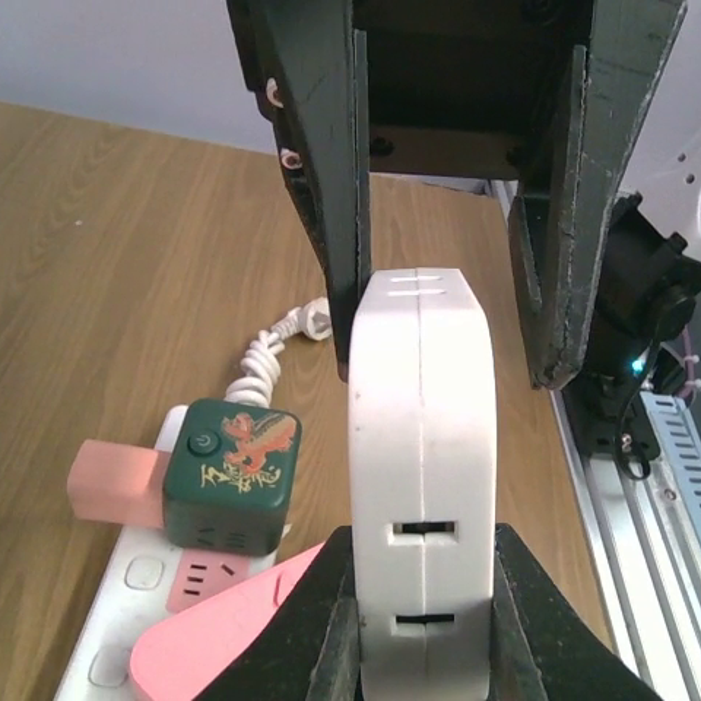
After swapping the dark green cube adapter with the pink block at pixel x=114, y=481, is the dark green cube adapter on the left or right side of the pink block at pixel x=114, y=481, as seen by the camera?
Left.
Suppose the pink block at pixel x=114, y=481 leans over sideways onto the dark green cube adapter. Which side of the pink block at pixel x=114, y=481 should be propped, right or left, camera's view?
Right.
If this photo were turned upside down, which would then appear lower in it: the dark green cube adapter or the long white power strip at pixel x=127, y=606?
The dark green cube adapter.
